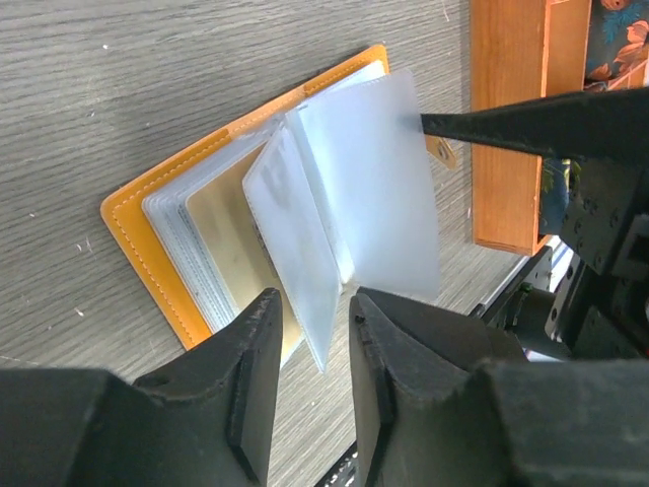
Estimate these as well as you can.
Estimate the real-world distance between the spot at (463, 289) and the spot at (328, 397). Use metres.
Straight line: 0.168 metres.
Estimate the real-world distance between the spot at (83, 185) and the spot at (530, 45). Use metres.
Straight line: 0.266 metres.
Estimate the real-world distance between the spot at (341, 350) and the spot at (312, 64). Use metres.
Straight line: 0.155 metres.
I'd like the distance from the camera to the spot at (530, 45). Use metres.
Approximately 0.272 metres.
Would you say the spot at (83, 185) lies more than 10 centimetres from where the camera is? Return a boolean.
true
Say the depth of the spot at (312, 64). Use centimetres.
Around 19.7 centimetres.
